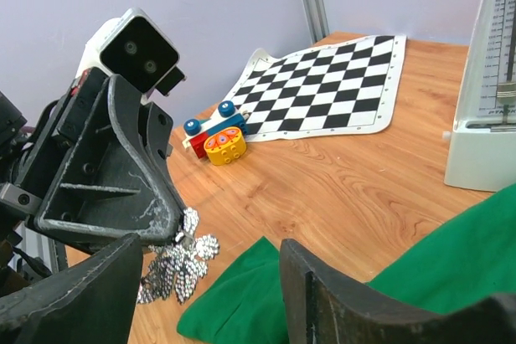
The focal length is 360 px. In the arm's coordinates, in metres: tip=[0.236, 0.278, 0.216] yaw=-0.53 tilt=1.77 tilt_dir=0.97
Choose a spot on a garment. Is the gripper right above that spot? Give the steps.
Garment: pixel (505, 249)
Where the gripper would land: (209, 242)
Gap right in the image ≈ 0.184 m
Gap up in the image ≈ 0.104 m
Image right, in the arm's axes = (cos(yaw), sin(yaw)) = (cos(-0.53), sin(-0.53)) = (0.863, -0.506)
Image up, in the arm's axes = (-sin(yaw), cos(yaw)) = (0.506, 0.863)
Move = gap right × image right + gap up × image up = 0.184 × (0.863, -0.506) + 0.104 × (0.506, 0.863) = (0.211, -0.003) m
Goal = tip + move = (0.236, 0.278) + (0.211, -0.003) = (0.447, 0.275) m
Distance to move = √(0.211² + (-0.003)²) = 0.211 m
Lined up (within 0.02 m)? 0.211 ≥ 0.02, so no
